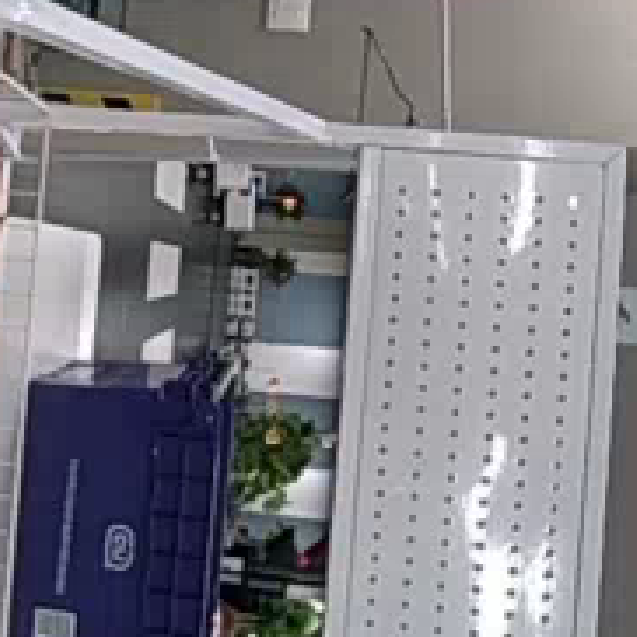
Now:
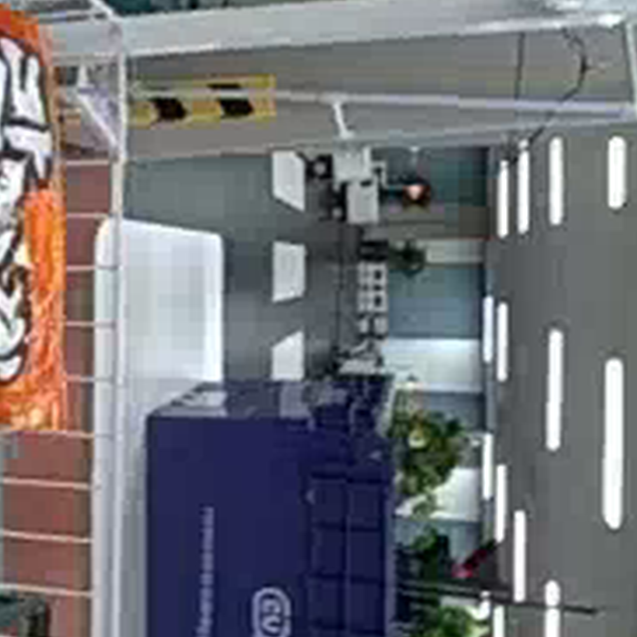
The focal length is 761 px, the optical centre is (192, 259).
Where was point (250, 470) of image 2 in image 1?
[110, 429]
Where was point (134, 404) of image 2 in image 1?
[19, 373]
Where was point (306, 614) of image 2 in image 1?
[147, 545]
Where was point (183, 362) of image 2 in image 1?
[61, 341]
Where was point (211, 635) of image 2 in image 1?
[69, 561]
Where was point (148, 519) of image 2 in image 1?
[23, 468]
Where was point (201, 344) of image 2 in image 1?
[77, 329]
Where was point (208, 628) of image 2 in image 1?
[67, 556]
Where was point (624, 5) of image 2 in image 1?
[335, 138]
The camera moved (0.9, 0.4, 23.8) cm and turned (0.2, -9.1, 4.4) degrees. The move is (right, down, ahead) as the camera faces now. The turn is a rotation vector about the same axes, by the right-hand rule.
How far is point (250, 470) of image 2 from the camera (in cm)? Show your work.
Match in image 1: (110, 429)
Lens distortion: small
Corrected for the turn = (110, 429) rotated by (-0.2, 9.1, -4.4) degrees = (244, 432)
Disparity in y = 432 − 470 = -38 px
Pixels from centre = 432 − 259 = 173 px
Depth = (focal length × move down − pixels from centre × move ahead) / disparity = (761 × 0.4 − 173 × 23.8) / (-38) = (304.4 − 4117.4) / (-38) = -3813 / (-38) = 100.3 cm
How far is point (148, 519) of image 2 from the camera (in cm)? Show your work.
Match in image 1: (23, 468)
Lens distortion: small
Corrected for the turn = (23, 468) rotated by (-0.2, 9.1, -4.4) degrees = (162, 474)
Disparity in y = 474 − 519 = -45 px
Pixels from centre = 474 − 259 = 215 px
Depth = (focal length × move down − pixels from centre × move ahead) / disparity = (761 × 0.4 − 215 × 23.8) / (-45) = (304.4 − 5117) / (-45) = -4812.6 / (-45) = 106.9 cm
